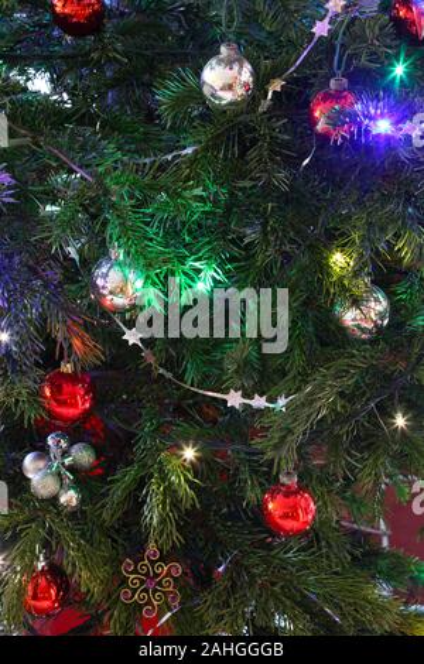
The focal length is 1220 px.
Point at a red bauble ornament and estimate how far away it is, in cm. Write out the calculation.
Pixel: (289, 507)
Endpoints: (283, 479), (294, 534)
Span in pixels = √((294 - 283)² + (534 - 479)²) = 56 px
Actual span ≈ 6.5 cm
Depth = focal length × actual span / span in pixels = 1220 × 6.5 / 56 = 141.6 cm
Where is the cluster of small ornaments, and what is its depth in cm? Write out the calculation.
Pixel: (58, 469)
Endpoints: (45, 499), (69, 441)
Span in pixels = √((69 - 45)² + (499 - 441)²) = 63 px
Actual span ≈ 7.4 cm
Depth = focal length × actual span / span in pixels = 1220 × 7.4 / 63 = 143.3 cm
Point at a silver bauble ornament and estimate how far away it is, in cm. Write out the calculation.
Pixel: (228, 78)
Endpoints: (222, 106), (233, 44)
Span in pixels = √((233 - 222)² + (106 - 44)²) = 63 px
Actual span ≈ 6.6 cm
Depth = focal length × actual span / span in pixels = 1220 × 6.6 / 63 = 127.8 cm
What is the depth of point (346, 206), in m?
1.34
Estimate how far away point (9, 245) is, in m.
1.33
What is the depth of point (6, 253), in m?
1.33
